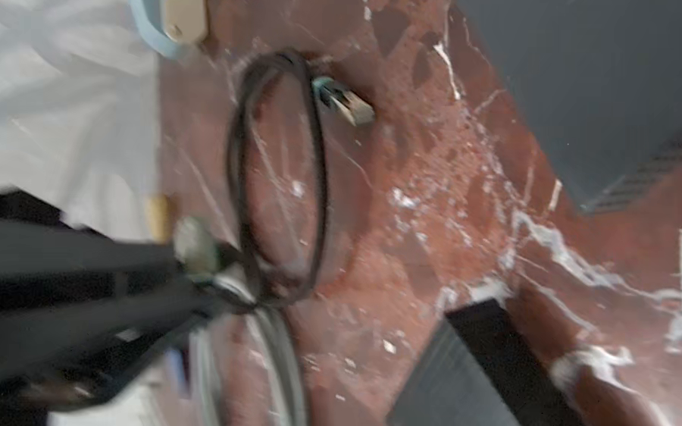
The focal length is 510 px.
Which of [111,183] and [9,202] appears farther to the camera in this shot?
[111,183]

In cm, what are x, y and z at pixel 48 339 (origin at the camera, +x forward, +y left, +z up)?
(18.3, 8.8, -3.7)

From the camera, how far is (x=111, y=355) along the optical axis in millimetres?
217

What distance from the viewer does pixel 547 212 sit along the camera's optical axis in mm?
172

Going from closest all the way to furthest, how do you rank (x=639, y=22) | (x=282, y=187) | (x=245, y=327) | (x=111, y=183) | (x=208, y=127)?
(x=639, y=22)
(x=282, y=187)
(x=245, y=327)
(x=208, y=127)
(x=111, y=183)

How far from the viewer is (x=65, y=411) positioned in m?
0.22

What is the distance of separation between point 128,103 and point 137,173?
3.31 inches

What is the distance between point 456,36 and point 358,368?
0.17m

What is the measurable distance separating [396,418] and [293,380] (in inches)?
6.51

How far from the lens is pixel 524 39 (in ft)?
0.48

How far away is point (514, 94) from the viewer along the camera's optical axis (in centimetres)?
15.1

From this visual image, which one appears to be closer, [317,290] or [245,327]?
[317,290]

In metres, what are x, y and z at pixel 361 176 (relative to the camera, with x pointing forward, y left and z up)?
(0.275, -0.013, 0.018)

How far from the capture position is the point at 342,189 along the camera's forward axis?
29.4 centimetres

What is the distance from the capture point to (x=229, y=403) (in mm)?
487

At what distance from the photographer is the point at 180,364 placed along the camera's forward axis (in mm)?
623

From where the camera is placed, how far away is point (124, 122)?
2.302 ft

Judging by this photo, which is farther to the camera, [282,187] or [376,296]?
[282,187]

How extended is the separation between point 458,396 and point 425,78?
4.95 inches

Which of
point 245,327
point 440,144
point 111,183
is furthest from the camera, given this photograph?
point 111,183

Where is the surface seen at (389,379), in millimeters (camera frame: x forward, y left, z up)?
(265, -27, -79)

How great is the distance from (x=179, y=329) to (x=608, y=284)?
0.15 meters

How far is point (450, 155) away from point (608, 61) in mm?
96
